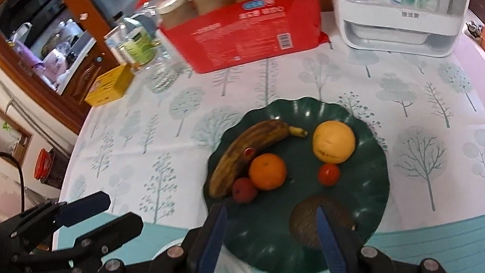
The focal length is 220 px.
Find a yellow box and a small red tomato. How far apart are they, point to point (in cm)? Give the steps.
Yellow box: pixel (110, 86), depth ≈ 48.3 cm
Small red tomato: pixel (329, 173), depth ≈ 25.6 cm
Offset in the image plane ≈ 56.2 cm
Depth offset = 48.3 − 25.6 = 22.7 cm
Distance = √(offset in the image plane² + depth offset²) = √(56.2² + 22.7²) = 60.6 cm
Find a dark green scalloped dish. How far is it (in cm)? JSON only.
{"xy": [259, 238], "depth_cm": 26.3}
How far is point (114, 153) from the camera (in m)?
0.415
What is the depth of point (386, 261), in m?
0.066
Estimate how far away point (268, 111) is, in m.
0.327
